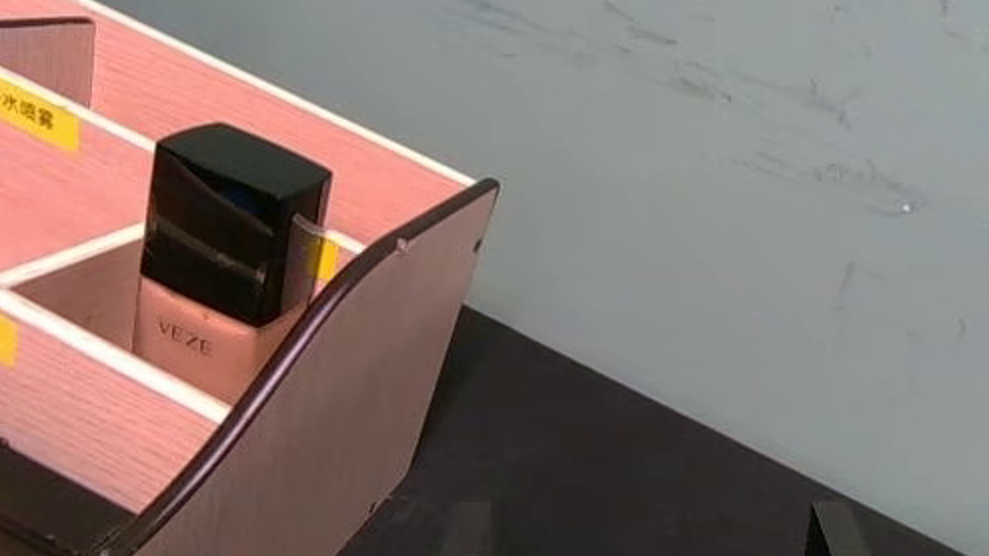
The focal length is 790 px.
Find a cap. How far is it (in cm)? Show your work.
Pixel: (233, 203)
Opposite edges: (219, 311), (248, 133)
Span in pixels = √((248 − 219)² + (311 − 133)²) = 180 px
Physical span ≈ 4.8 cm
Distance from the camera = focal length × physical span / span in pixels = 790 × 4.8 / 180 = 21.1 cm
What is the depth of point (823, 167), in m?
0.39
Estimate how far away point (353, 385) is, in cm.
22.3
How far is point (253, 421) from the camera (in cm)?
17.5
